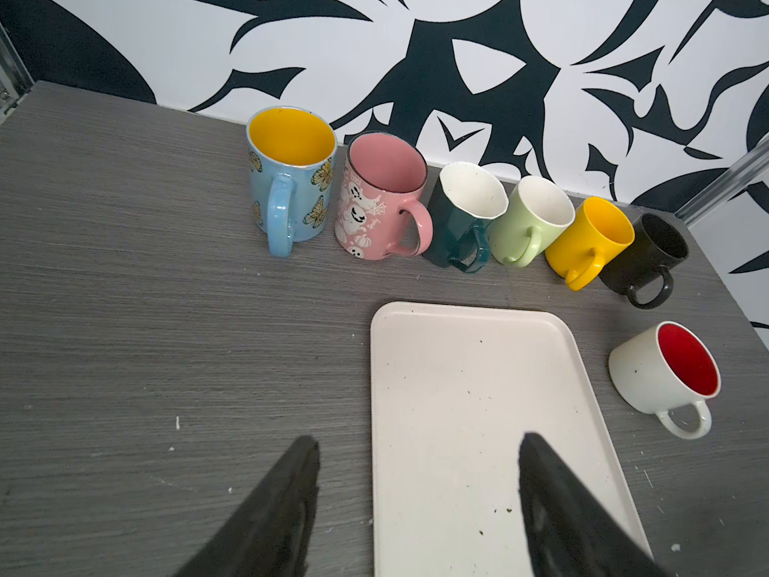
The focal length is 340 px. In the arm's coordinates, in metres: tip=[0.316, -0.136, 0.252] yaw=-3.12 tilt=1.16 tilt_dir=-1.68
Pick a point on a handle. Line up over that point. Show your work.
Handle: pixel (280, 191)
Going straight down, the gripper lands at: (321, 520)
Offset right in the picture: about -0.084 m
Offset up in the picture: about 0.219 m
Picture right, in the arm's axes = (cos(yaw), sin(yaw)) = (cos(-3.12), sin(-3.12)) = (-1.000, -0.022)
Picture up, in the arm's axes = (-sin(yaw), cos(yaw)) = (0.022, -1.000)
Move = offset right * picture right + offset up * picture up = -0.084 * (-1.000, -0.022) + 0.219 * (0.022, -1.000) = (0.089, -0.217) m
Goal = tip + move = (0.316, -0.136) + (0.089, -0.217) = (0.405, -0.353) m
Distance to move = sqrt(0.089^2 + (-0.217)^2) = 0.235 m
Lined up to begin with (within 0.02 m)? 0.235 >= 0.02, so no
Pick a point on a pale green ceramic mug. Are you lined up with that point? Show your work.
Pale green ceramic mug: pixel (528, 218)
Going straight down, the gripper lands at: (321, 520)
Offset right in the picture: about 0.191 m
Offset up in the picture: about 0.279 m
Picture right, in the arm's axes = (cos(yaw), sin(yaw)) = (cos(-3.12), sin(-3.12)) = (-1.000, -0.022)
Picture up, in the arm's axes = (-sin(yaw), cos(yaw)) = (0.022, -1.000)
Move = offset right * picture right + offset up * picture up = 0.191 * (-1.000, -0.022) + 0.279 * (0.022, -1.000) = (-0.185, -0.283) m
Goal = tip + move = (0.316, -0.136) + (-0.185, -0.283) = (0.131, -0.419) m
Distance to move = sqrt((-0.185)^2 + (-0.283)^2) = 0.338 m
Lined up (within 0.02 m)? 0.338 >= 0.02, so no
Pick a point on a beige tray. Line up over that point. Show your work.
Beige tray: pixel (478, 375)
Going straight down, the gripper lands at: (321, 520)
Offset right in the picture: about 0.152 m
Offset up in the picture: about 0.128 m
Picture right, in the arm's axes = (cos(yaw), sin(yaw)) = (cos(-3.12), sin(-3.12)) = (-1.000, -0.022)
Picture up, in the arm's axes = (-sin(yaw), cos(yaw)) = (0.022, -1.000)
Move = offset right * picture right + offset up * picture up = 0.152 * (-1.000, -0.022) + 0.128 * (0.022, -1.000) = (-0.149, -0.131) m
Goal = tip + move = (0.316, -0.136) + (-0.149, -0.131) = (0.167, -0.267) m
Distance to move = sqrt((-0.149)^2 + (-0.131)^2) = 0.198 m
Lined up to begin with (within 0.02 m)? 0.198 >= 0.02, so no
